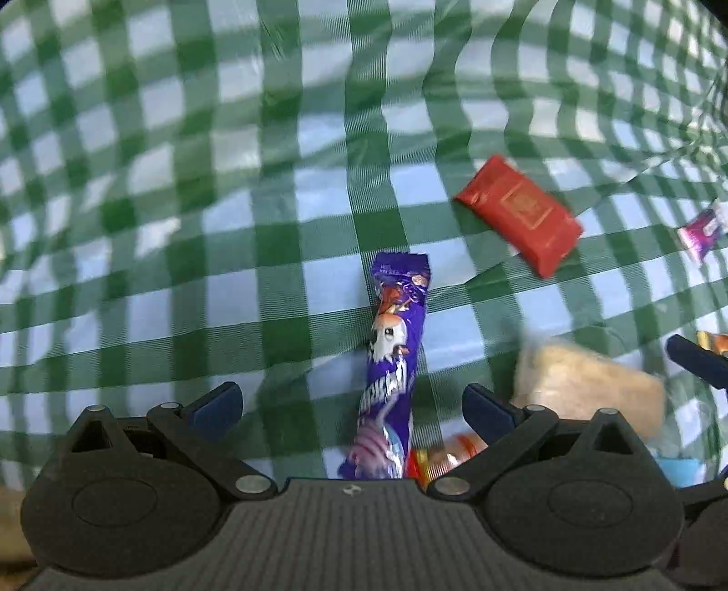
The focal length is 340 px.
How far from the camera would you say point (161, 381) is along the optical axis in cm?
16.2

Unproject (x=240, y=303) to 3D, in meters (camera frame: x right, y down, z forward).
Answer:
(-0.061, 0.000, 0.173)

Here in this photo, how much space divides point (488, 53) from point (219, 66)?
0.612ft

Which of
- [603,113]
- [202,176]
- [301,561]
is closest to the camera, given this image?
[301,561]

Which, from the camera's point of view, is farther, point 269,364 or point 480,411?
point 269,364

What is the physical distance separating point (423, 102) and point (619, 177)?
17.2cm

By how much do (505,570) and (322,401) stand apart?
0.129 metres

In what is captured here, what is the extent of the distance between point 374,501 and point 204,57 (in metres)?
0.243

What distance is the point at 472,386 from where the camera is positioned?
12.7 cm

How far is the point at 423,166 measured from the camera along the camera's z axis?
0.646 feet

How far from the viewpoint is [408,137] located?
0.196 metres

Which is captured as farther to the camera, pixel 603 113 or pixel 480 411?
pixel 603 113

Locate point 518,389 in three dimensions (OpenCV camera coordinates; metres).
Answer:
(0.079, 0.042, 0.146)

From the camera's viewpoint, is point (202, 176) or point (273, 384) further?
point (202, 176)

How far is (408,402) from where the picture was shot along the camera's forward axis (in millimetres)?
135

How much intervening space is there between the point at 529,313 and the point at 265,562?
172 mm

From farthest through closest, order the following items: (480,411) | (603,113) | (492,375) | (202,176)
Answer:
1. (603,113)
2. (202,176)
3. (492,375)
4. (480,411)

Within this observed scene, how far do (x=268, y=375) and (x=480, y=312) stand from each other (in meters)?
0.113

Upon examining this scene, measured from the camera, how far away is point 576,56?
7.28 inches

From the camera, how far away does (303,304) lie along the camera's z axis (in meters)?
0.173

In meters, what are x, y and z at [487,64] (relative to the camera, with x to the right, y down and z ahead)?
(0.096, -0.173, 0.186)

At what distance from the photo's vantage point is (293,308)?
0.172 metres

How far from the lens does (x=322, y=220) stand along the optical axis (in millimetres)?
187
